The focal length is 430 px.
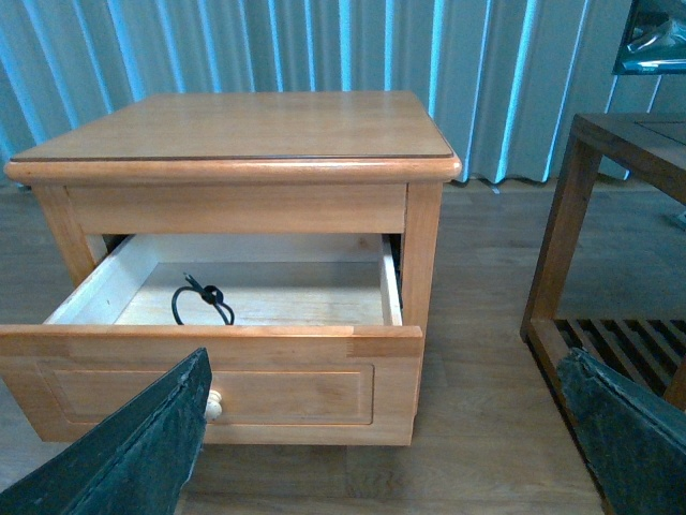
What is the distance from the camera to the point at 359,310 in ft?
1.748

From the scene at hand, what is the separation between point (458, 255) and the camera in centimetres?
118.4

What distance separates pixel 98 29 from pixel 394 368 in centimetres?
148.8

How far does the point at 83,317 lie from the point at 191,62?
3.922ft

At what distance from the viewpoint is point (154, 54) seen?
4.498 ft

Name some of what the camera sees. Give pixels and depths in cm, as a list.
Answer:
- darker slatted table (612, 150): 57.4 cm

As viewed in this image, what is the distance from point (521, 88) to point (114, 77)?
4.405 feet

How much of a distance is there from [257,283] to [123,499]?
20.58 inches

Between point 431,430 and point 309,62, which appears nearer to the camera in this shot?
point 431,430

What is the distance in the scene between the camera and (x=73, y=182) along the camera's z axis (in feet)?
1.470

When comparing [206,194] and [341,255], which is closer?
[206,194]

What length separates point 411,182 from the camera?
1.454ft

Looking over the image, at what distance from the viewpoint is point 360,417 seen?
393mm

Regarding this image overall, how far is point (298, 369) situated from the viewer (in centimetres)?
36.2

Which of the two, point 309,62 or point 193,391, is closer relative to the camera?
point 193,391

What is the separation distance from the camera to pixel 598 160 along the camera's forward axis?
676mm

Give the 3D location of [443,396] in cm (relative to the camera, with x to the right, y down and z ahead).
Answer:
(18.1, 24.5, 77.9)

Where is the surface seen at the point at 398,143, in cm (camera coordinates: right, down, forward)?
(6.0, -13.2, 47.1)
